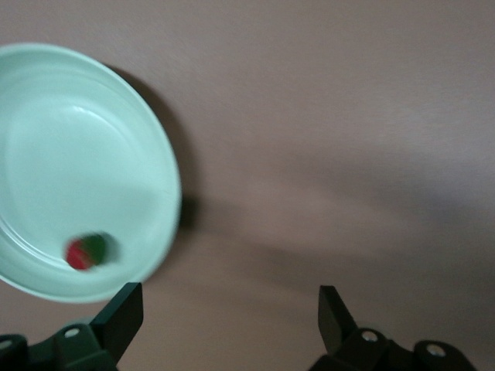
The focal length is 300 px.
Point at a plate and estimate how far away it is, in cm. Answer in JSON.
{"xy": [93, 123], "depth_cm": 23.4}
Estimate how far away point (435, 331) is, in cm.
25.9
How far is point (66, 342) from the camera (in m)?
0.099
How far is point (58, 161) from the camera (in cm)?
24.4
